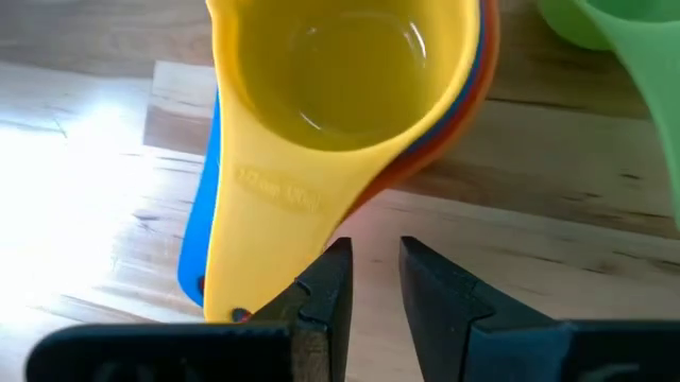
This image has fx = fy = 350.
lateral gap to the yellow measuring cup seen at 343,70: left by 1.2 cm
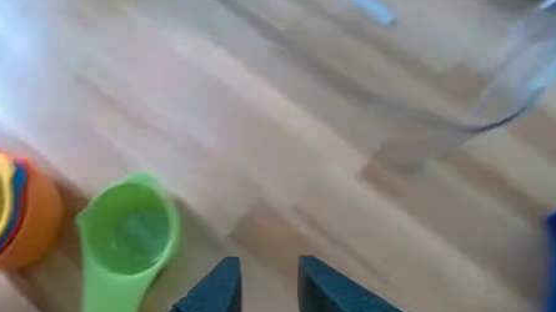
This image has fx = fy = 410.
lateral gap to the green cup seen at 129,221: left by 8.9 cm
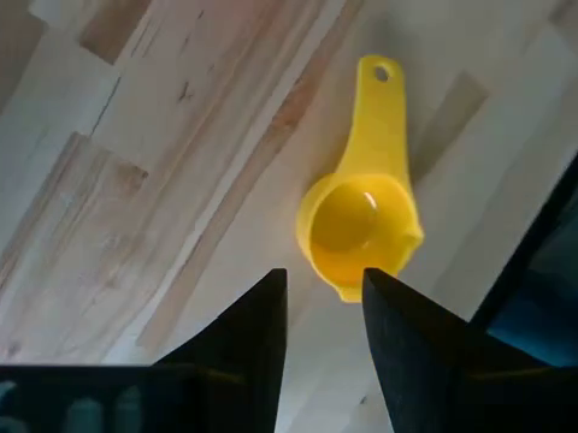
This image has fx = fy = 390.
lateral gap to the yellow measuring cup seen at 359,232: right by 3.4 cm
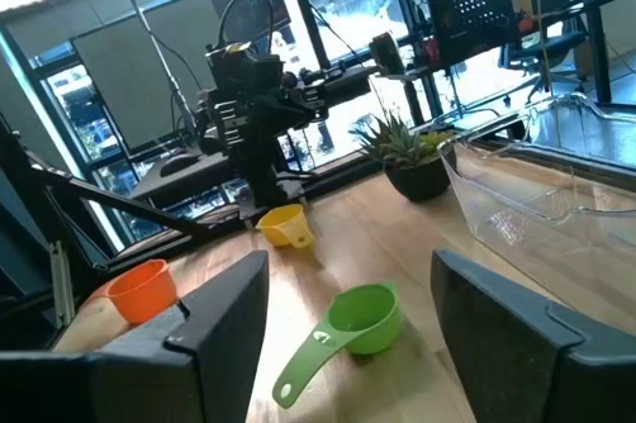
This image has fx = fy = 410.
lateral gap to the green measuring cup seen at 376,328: right by 3.8 cm
